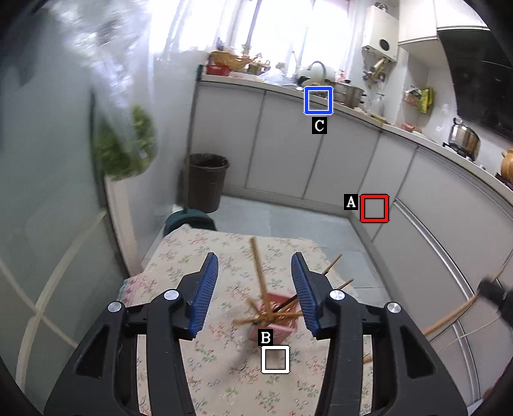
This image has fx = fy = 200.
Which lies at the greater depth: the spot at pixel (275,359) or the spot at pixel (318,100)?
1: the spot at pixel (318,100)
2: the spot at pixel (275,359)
1

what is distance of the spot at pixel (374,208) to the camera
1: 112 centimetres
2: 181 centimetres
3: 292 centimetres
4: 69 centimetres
1

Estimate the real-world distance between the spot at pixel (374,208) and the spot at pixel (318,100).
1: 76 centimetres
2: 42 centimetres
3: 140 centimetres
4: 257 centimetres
1

